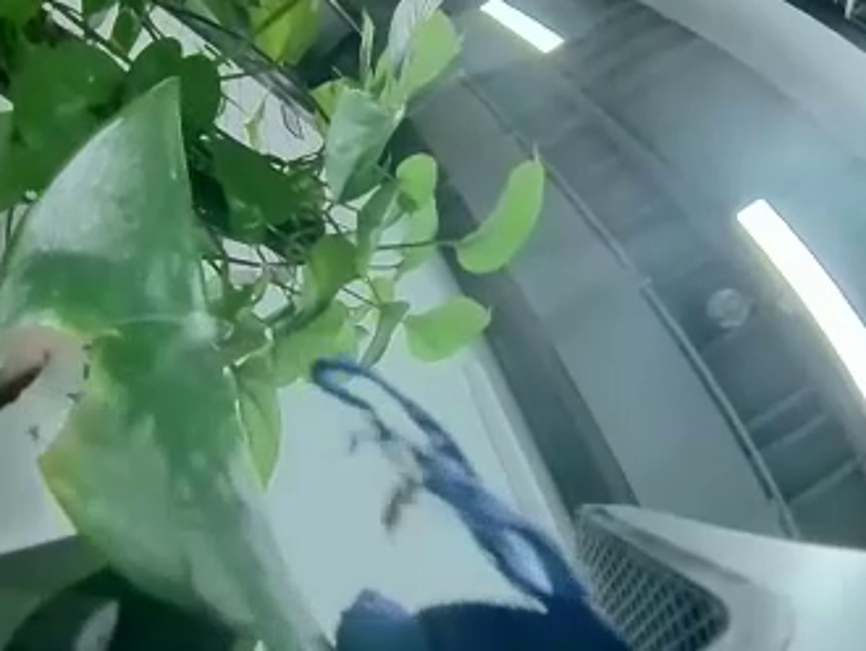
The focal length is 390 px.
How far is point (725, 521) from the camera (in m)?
1.510
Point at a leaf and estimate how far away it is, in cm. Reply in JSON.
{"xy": [489, 248], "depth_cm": 49.4}
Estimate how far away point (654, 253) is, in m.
2.317
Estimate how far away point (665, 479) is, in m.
1.721
